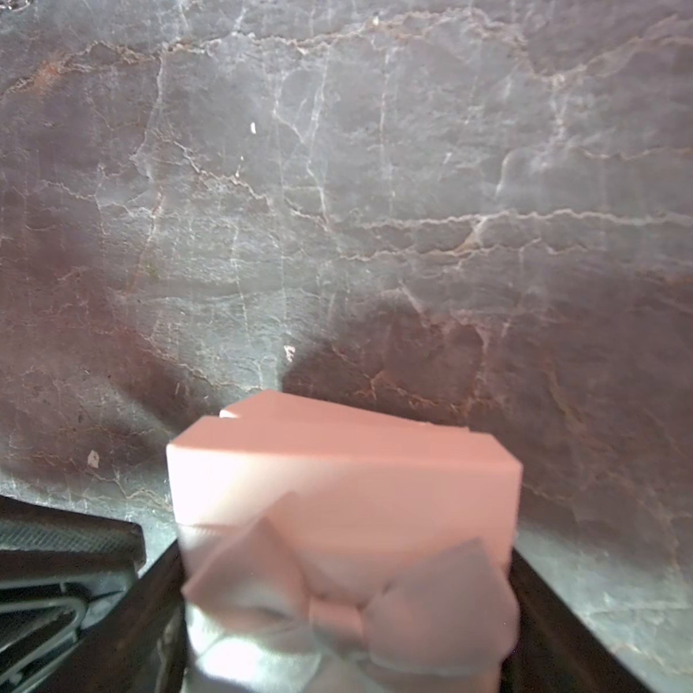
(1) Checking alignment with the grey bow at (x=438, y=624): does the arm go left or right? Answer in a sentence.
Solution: Relative to my fingers, the grey bow is on my right.
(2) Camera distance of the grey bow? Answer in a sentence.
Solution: The distance between the lens and the grey bow is 6.9 centimetres.
